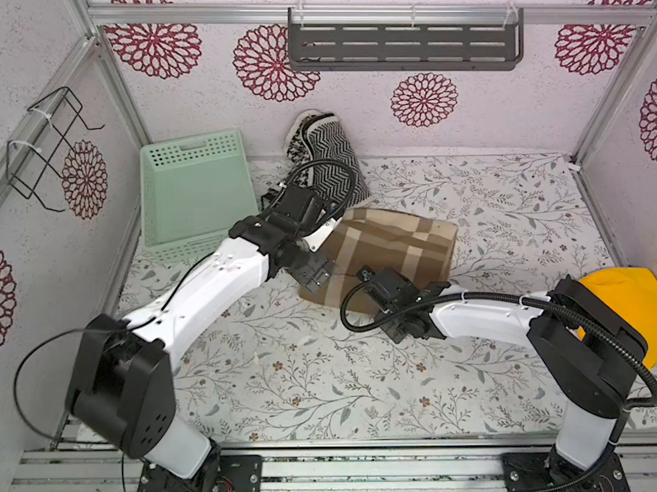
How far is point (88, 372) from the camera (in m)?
0.446
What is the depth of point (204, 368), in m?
0.875
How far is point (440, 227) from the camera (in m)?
1.075
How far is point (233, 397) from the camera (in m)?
0.845
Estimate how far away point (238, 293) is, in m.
0.560
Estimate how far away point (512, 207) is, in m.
1.138
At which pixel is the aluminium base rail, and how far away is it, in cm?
(47, 483), 76.8 cm
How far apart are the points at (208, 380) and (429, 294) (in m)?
0.472
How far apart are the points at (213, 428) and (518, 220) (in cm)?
81.3
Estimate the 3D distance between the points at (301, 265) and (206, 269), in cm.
22.6
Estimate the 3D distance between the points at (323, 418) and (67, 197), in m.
0.667
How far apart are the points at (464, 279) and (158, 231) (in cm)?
73.3
